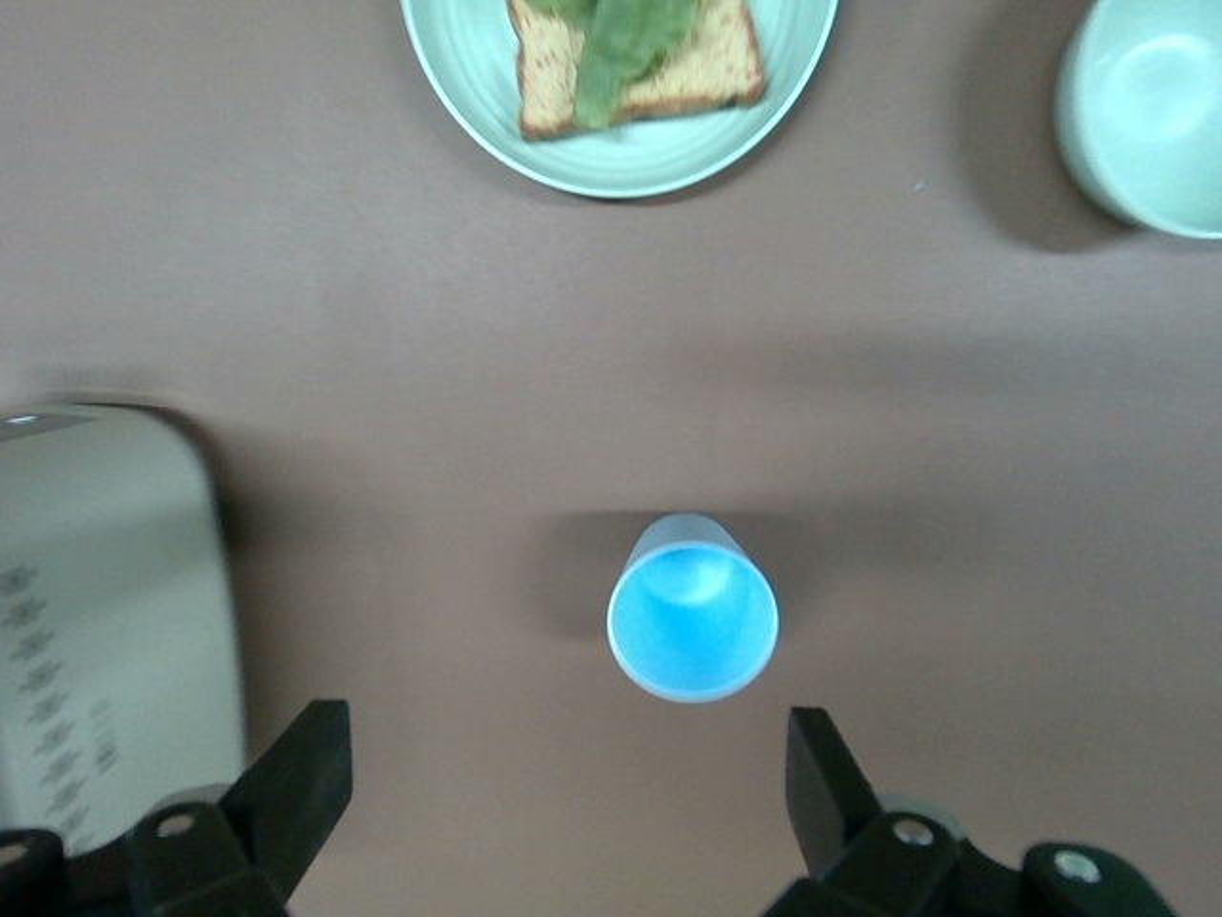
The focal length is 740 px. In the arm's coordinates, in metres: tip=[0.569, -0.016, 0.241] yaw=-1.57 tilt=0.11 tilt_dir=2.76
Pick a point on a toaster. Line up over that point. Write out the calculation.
Toaster: at (105, 612)
Where the gripper would land: (617, 494)
Offset right in the image: about -0.218 m
Offset up in the image: about -0.026 m
Image right, in the arm's axes = (cos(yaw), sin(yaw)) = (cos(-1.57), sin(-1.57)) = (0.001, -1.000)
Image up, in the arm's axes = (-sin(yaw), cos(yaw)) = (1.000, 0.001)
Move = offset right * image right + offset up * image up = -0.218 * (0.001, -1.000) + (-0.026) * (1.000, 0.001) = (-0.026, 0.218) m
Goal = tip + move = (0.569, -0.016) + (-0.026, 0.218) = (0.543, 0.202) m
Length of the move = sqrt((-0.026)^2 + 0.218^2) = 0.220 m
Already lined up (within 0.02 m)? 0.220 >= 0.02, so no
